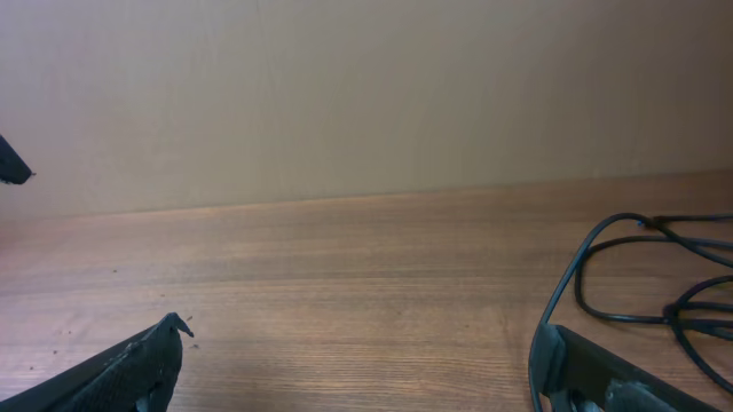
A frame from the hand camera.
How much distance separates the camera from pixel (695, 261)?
approximately 38cm
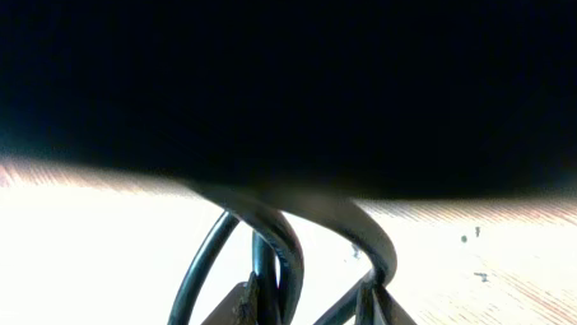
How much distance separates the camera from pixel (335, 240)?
approximately 31cm
